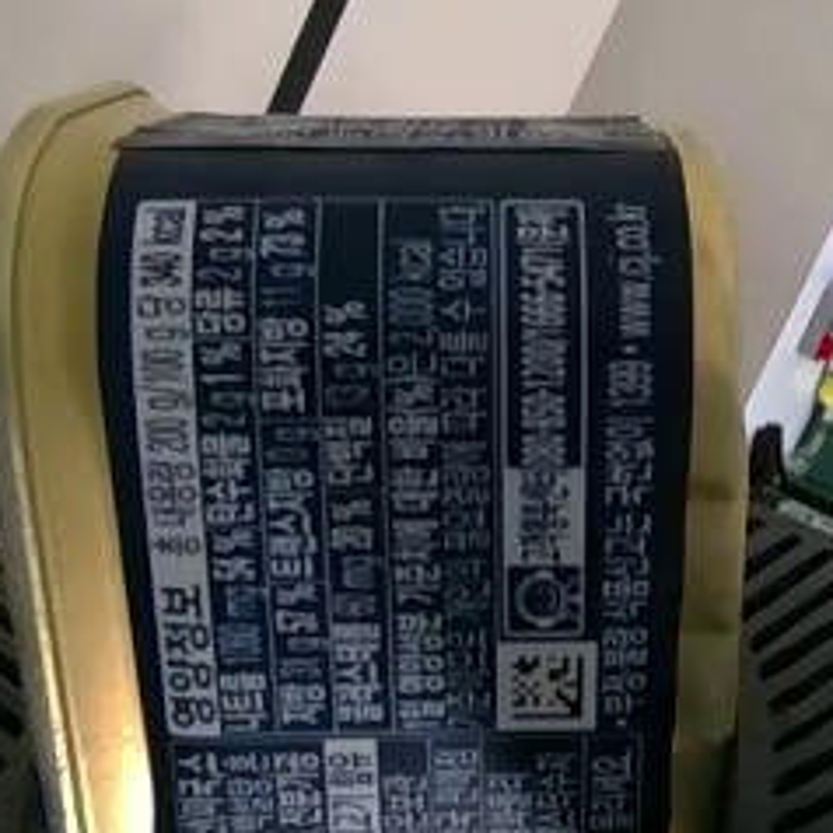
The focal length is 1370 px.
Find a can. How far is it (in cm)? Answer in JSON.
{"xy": [393, 635], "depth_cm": 9.4}
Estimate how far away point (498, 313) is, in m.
0.088
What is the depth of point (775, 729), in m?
0.098
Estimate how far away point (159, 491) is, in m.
0.091
